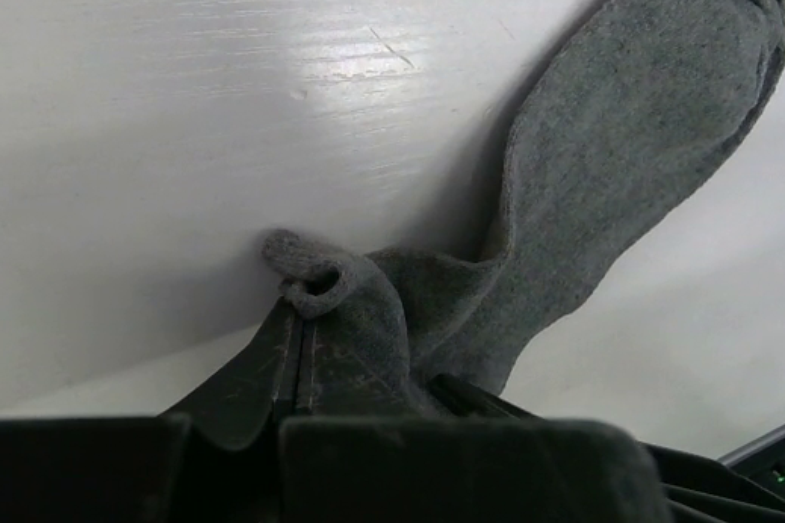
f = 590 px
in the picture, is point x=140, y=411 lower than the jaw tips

yes

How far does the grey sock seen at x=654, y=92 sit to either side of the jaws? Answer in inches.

right 3.8

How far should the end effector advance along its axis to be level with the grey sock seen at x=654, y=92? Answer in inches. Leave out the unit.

2.1

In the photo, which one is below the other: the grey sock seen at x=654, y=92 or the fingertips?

the fingertips

